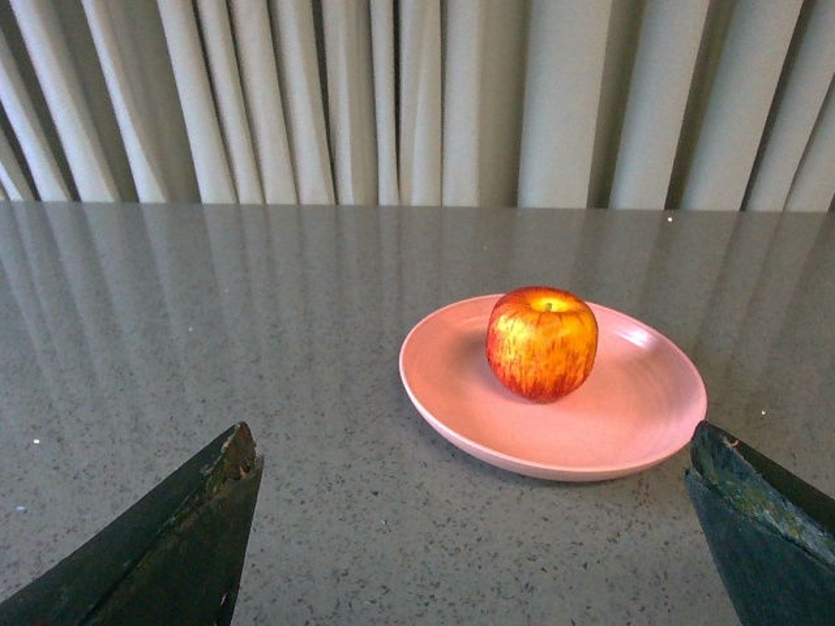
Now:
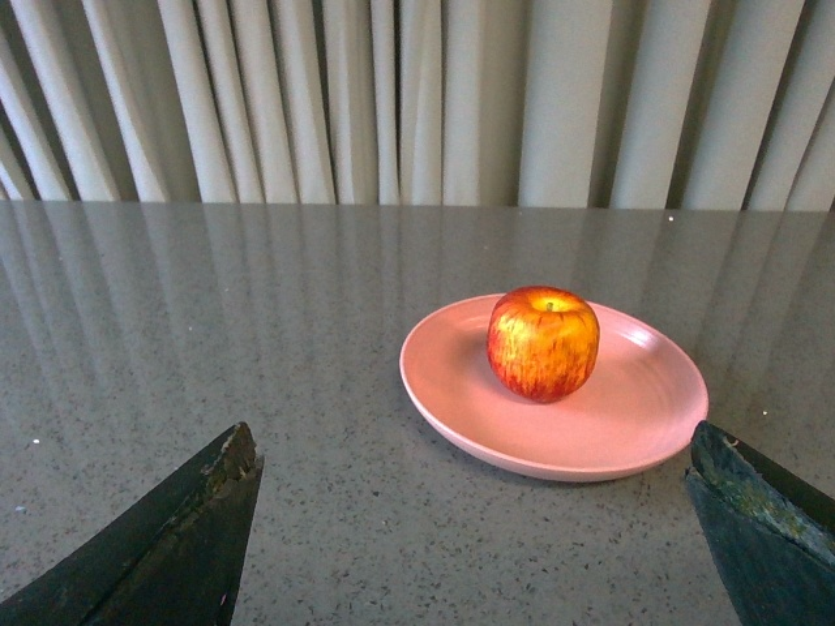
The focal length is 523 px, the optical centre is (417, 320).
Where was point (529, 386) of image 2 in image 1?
[527, 386]
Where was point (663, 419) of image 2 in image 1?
[662, 419]
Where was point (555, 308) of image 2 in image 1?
[554, 308]
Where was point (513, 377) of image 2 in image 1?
[512, 377]
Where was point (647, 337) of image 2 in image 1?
[646, 337]
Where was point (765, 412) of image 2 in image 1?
[763, 412]
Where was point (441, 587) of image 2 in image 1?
[440, 586]
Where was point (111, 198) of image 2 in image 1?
[111, 199]
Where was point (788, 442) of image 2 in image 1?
[786, 442]
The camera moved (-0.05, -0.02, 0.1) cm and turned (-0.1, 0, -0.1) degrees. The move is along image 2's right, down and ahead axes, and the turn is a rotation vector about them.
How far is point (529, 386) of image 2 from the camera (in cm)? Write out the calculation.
In image 1: (527, 386)
Lens distortion: small
Without the rotation = (527, 386) rotated by (0.1, 0, 0.1) degrees = (527, 385)
Disparity in x = 527 - 529 = -2 px, too small to triangulate
Estimated depth ~ 32.4 cm
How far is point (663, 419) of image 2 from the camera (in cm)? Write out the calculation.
In image 1: (662, 419)
Lens distortion: small
Without the rotation = (662, 419) rotated by (0.1, 0, 0.1) degrees = (662, 418)
Disparity in x = 662 - 663 = -1 px, too small to triangulate
Estimated depth ~ 31.8 cm
